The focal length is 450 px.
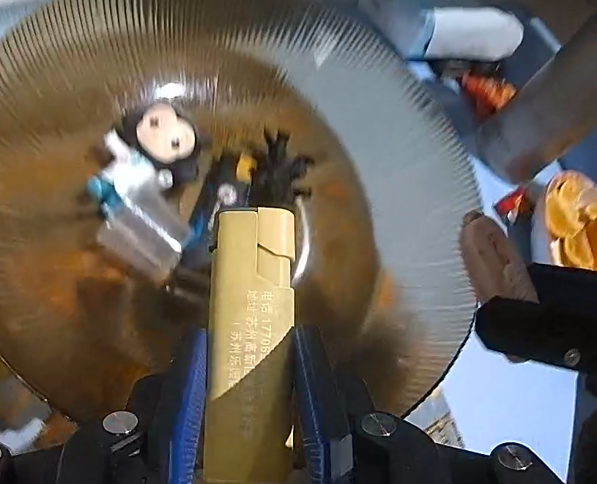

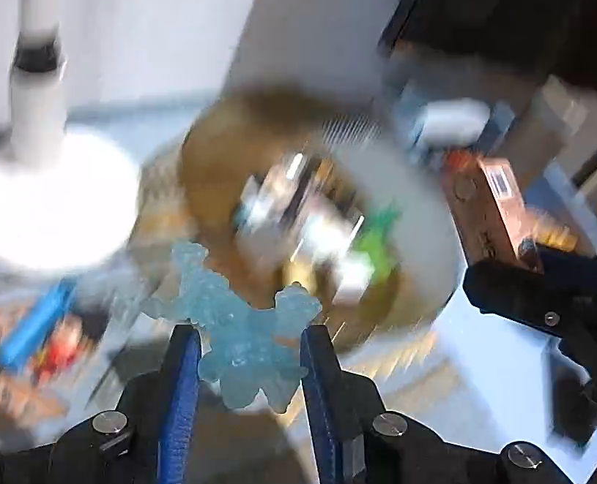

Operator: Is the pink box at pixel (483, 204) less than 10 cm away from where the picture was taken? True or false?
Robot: False
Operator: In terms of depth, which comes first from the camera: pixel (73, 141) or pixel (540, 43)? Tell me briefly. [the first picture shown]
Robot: Pixel (73, 141) is closest.
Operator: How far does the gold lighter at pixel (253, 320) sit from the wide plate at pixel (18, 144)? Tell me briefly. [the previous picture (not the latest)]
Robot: My estimate is 16.5 cm.
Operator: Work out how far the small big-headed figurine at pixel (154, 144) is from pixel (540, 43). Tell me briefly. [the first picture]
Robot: About 43.0 cm, straight-line.
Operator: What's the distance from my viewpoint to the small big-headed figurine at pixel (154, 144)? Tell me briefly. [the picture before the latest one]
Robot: I'd estimate 22.1 cm.
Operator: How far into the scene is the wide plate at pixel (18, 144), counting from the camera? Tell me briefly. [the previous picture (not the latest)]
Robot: Its depth is about 19.4 cm.
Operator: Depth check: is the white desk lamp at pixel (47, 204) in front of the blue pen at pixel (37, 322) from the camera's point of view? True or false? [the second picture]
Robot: False
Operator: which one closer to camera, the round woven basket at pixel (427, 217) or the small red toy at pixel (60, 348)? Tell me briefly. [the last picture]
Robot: the small red toy
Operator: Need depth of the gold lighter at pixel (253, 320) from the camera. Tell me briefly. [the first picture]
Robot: The gold lighter at pixel (253, 320) sits about 12.0 cm away.
